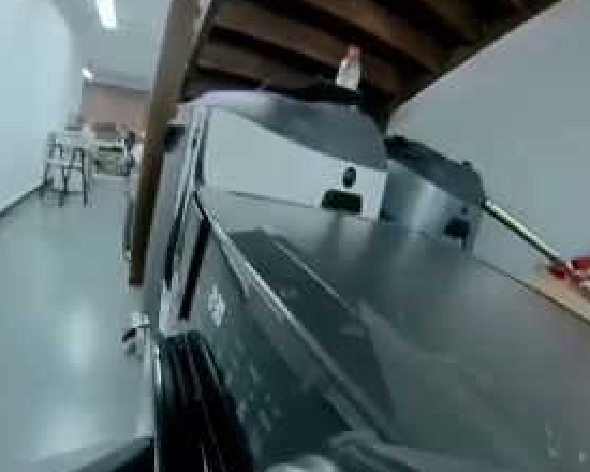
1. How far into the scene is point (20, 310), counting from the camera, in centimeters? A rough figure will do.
Estimated at 129cm.
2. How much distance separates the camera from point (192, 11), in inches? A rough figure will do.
It's about 56in away.
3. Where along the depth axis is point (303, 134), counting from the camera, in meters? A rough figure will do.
Somewhere near 0.75m.
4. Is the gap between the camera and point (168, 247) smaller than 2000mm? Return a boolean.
true
